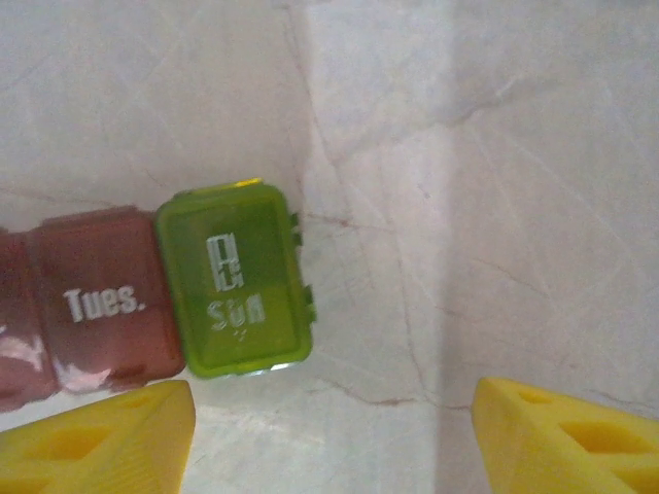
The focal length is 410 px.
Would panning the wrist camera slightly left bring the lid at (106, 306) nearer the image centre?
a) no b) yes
b
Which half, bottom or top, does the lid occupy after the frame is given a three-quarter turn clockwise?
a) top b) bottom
b
